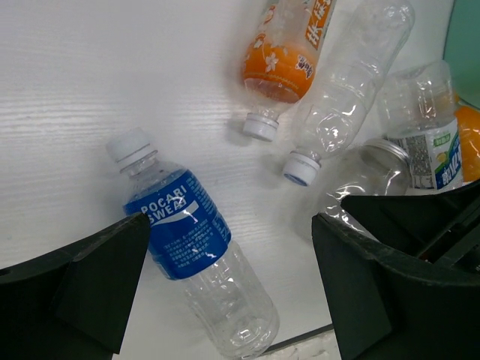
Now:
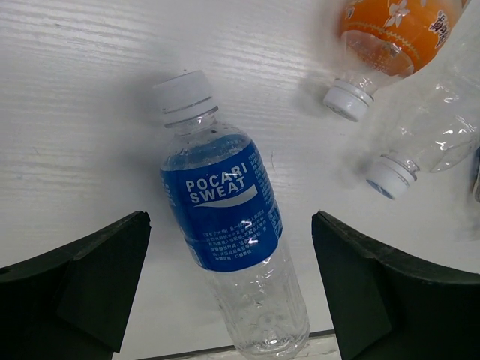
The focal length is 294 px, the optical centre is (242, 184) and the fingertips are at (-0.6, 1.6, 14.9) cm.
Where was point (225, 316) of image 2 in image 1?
[202, 324]
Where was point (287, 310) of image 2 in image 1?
[252, 303]
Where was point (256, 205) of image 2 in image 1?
[199, 215]
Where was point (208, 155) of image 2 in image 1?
[154, 185]
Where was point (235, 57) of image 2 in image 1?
[166, 114]
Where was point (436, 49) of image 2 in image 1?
[309, 79]
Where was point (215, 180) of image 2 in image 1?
[162, 201]
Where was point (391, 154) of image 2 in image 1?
[299, 149]
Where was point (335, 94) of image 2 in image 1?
[249, 125]
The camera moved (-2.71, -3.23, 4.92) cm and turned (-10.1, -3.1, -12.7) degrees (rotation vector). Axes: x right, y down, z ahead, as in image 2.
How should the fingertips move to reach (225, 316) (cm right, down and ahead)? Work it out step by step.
Match in image 1: (202, 324)
Lens distortion: small
Without the rotation = (202, 324) rotated by (10.1, 3.1, 12.7) degrees = (198, 255)
Parallax in y = 255 - 316 = -61 px
Pixels from centre = 255 - 184 = 71 px
Depth = (focal length * move down - pixels from centre * move ahead) / parallax = (294 * (-3.23) - 71 * 4.92) / (-61) = (-949.62 - 349.32) / (-61) = -1298.94 / (-61) = 21.3 cm
Right of the camera = (x - centre x) * depth / focal length = (225 - 242) * 21.3 / 294 = -1.2 cm
Down from the camera = (y - centre y) * depth / focal length = (316 - 184) * 21.3 / 294 = 9.6 cm
Offset = (right, down, depth) - fingertips = (-1.2, 9.6, 21.3) - (-0.6, 1.6, 14.9) = (-0.6, 8.0, 6.4) cm
Would the fingertips close on that exact spot? no
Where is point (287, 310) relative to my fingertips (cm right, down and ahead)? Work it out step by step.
Match in image 1: (252, 303)
Lens distortion: small
Without the rotation = (252, 303) rotated by (10.1, 3.1, 12.7) degrees = (247, 248)
Parallax in y = 248 - 310 = -62 px
Pixels from centre = 248 - 184 = 64 px
Depth = (focal length * move down - pixels from centre * move ahead) / parallax = (294 * (-3.23) - 64 * 4.92) / (-62) = (-949.62 - 314.88) / (-62) = -1264.5 / (-62) = 20.4 cm
Right of the camera = (x - centre x) * depth / focal length = (287 - 242) * 20.4 / 294 = 3.1 cm
Down from the camera = (y - centre y) * depth / focal length = (310 - 184) * 20.4 / 294 = 8.7 cm
Offset = (right, down, depth) - fingertips = (3.1, 8.7, 20.4) - (-0.6, 1.6, 14.9) = (3.7, 7.1, 5.5) cm
Would the fingertips close on that exact spot? no
